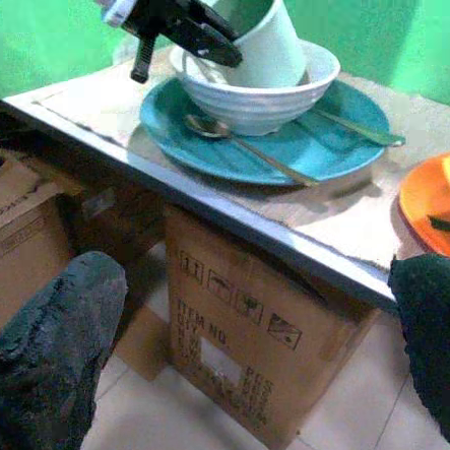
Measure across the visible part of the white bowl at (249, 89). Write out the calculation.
Physical size ≈ 12.0 cm
Edge pixels: (187, 92), (328, 86)
Size in pixels = sqrt((328 - 187)^2 + (92 - 86)^2) = 141 px
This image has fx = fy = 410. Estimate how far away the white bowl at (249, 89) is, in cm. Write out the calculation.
Distance = focal length * physical size / size in pixels = 410 * 12.0 / 141 = 34.9 cm
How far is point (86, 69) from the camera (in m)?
0.511
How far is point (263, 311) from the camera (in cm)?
58.3
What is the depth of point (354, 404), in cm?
86.5
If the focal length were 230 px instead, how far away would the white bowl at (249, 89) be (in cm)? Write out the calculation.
Distance = focal length * physical size / size in pixels = 230 * 12.0 / 141 = 19.6 cm
